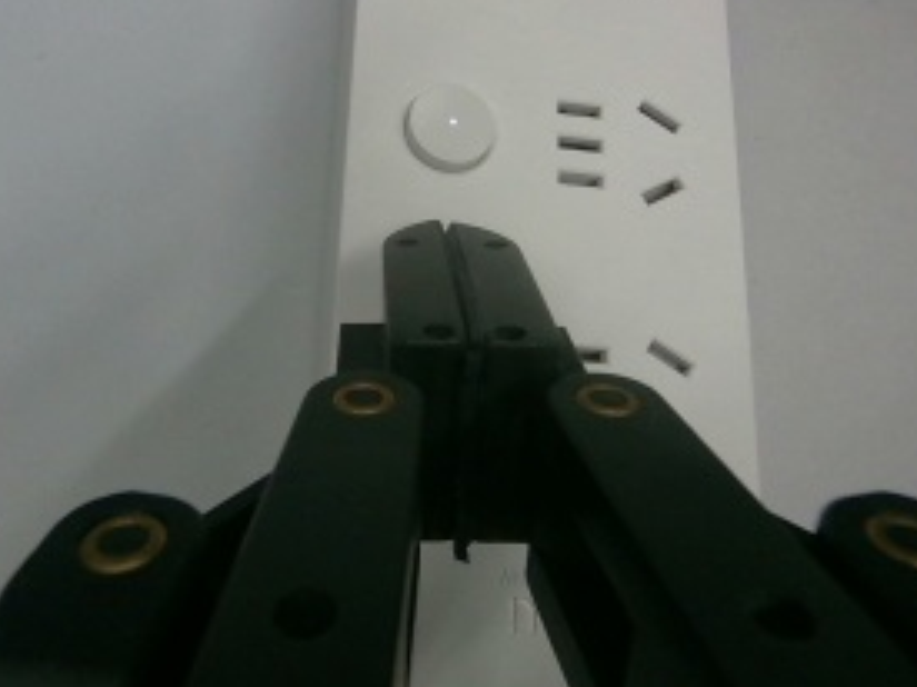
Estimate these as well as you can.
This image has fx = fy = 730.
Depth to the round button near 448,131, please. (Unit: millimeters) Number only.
119

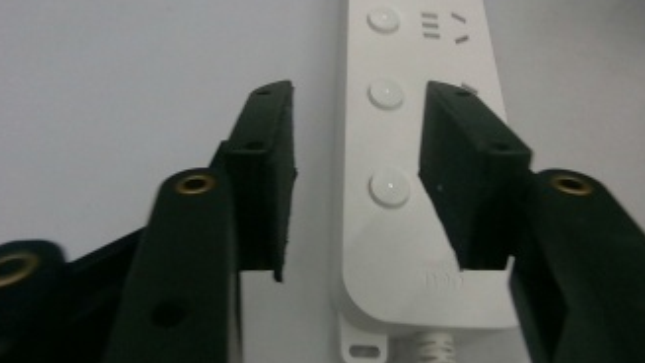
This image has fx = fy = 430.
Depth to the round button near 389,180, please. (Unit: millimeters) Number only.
159

